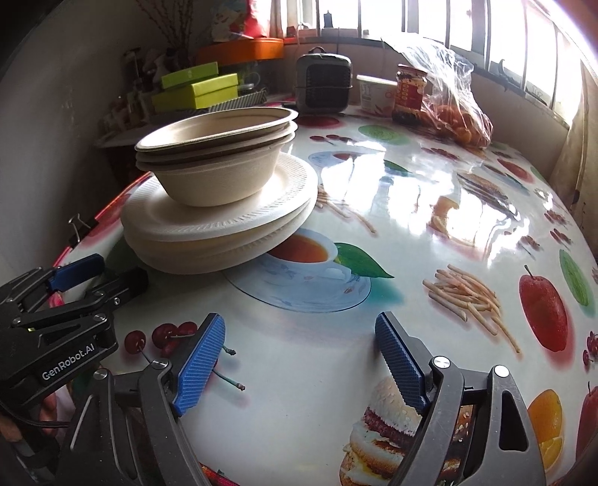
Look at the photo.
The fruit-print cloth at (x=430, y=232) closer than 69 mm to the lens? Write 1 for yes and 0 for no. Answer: 0
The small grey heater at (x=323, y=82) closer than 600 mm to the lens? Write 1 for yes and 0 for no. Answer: 1
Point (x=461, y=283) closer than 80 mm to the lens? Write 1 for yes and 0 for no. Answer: 0
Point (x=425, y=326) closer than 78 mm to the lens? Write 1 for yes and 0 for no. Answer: 0
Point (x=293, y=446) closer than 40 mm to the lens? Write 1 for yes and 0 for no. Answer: 0
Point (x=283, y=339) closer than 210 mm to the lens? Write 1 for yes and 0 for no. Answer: 1
